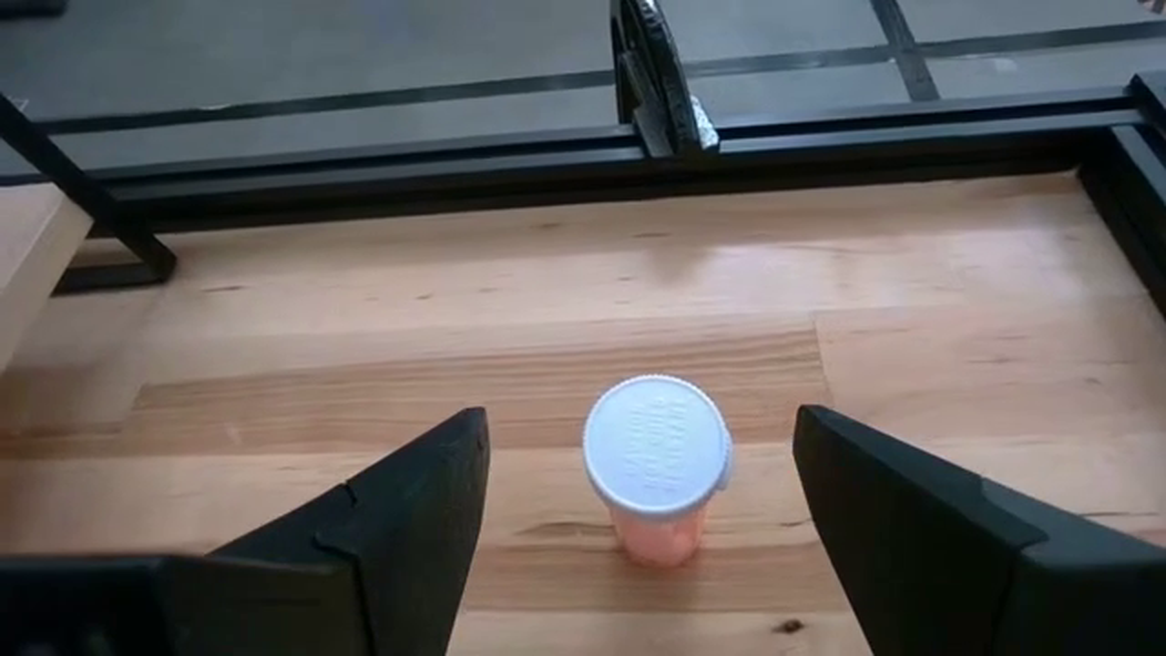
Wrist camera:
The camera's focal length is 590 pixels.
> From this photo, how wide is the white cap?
I'd put it at 1.0 inches.
